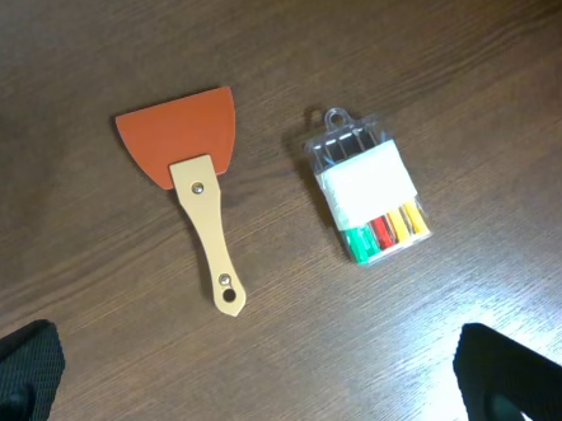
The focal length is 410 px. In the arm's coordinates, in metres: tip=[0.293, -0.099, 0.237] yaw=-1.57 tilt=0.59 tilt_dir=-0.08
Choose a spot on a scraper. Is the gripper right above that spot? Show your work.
Scraper: pixel (177, 134)
Going straight down, the gripper lands at: (240, 283)
Gap right in the image ~ -0.054 m
Gap up in the image ~ 0.121 m
Image right, in the arm's axes = (cos(yaw), sin(yaw)) = (cos(-1.57), sin(-1.57)) = (0.001, -1.000)
Image up, in the arm's axes = (-sin(yaw), cos(yaw)) = (1.000, 0.001)
Move = gap right * image right + gap up * image up = -0.054 * (0.001, -1.000) + 0.121 * (1.000, 0.001) = (0.121, 0.054) m
Target = tip + move = (0.293, -0.099) + (0.121, 0.054) = (0.414, -0.045) m
Distance to move = sqrt(0.121**2 + 0.054**2) = 0.133 m
Lined up (within 0.02 m)? 0.133 >= 0.02, so no
